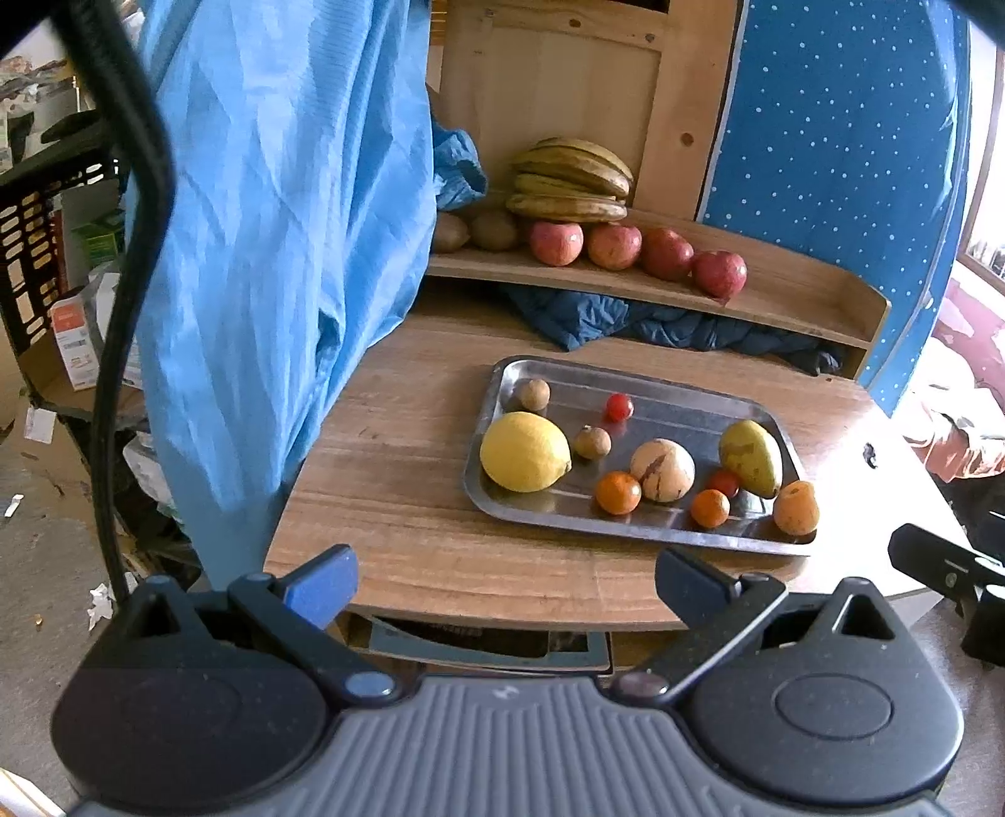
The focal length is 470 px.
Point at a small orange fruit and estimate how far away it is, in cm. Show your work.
Position in the image: (619, 492)
Edge pixels: (602, 477), (634, 509)
Apparent span = sqrt((634 - 602)^2 + (509 - 477)^2) = 45 px
Real span ≈ 3.3 cm
Distance from the camera = focal length * real span / apparent span = 470 * 3.3 / 45 = 34.5 cm
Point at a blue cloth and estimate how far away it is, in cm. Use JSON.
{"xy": [294, 109], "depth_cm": 23.9}
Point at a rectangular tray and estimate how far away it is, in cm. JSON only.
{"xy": [689, 415], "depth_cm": 44.1}
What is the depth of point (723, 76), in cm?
40.6
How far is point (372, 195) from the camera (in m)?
0.349
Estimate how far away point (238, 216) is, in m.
0.249
